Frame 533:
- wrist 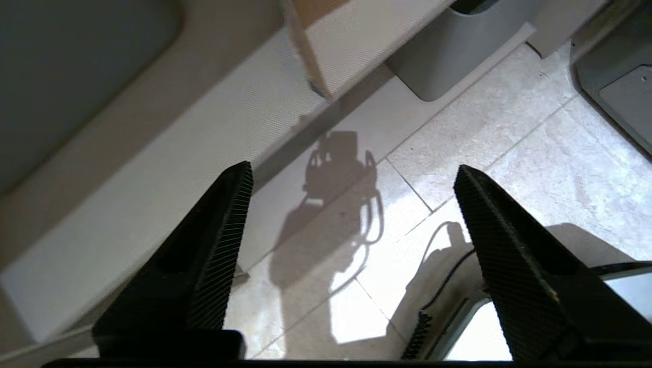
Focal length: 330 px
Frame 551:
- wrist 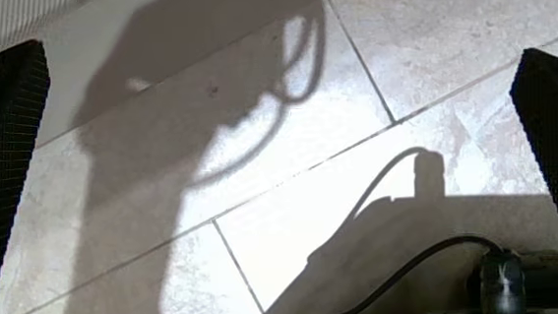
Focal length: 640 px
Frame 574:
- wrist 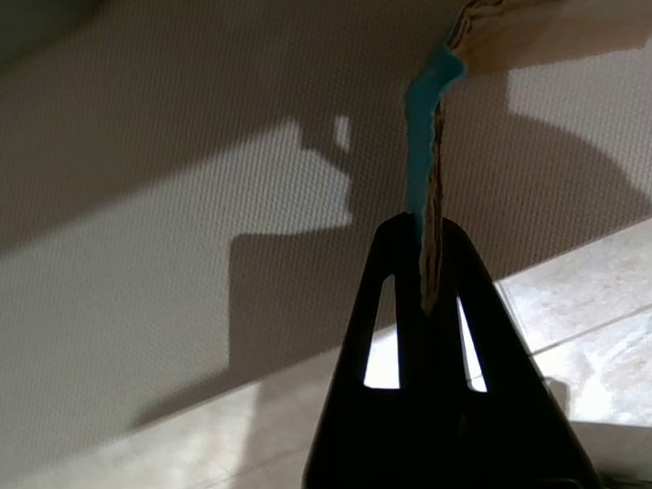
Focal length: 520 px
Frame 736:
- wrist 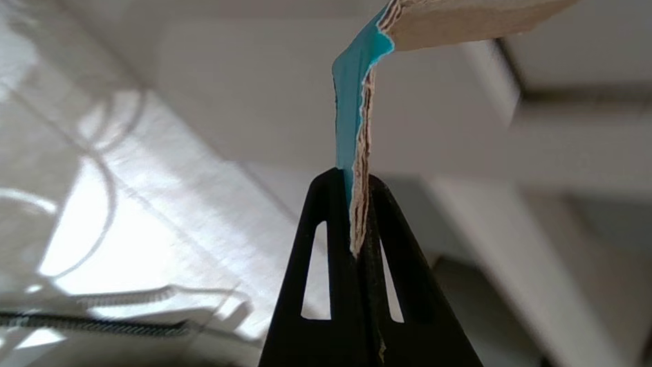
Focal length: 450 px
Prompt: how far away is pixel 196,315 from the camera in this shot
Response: roughly 68.1 centimetres

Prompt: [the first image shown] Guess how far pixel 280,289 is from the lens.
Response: roughly 62.3 centimetres

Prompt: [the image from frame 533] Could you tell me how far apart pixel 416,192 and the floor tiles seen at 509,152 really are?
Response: roughly 18.6 centimetres

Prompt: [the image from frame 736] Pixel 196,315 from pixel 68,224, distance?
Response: roughly 22.7 centimetres

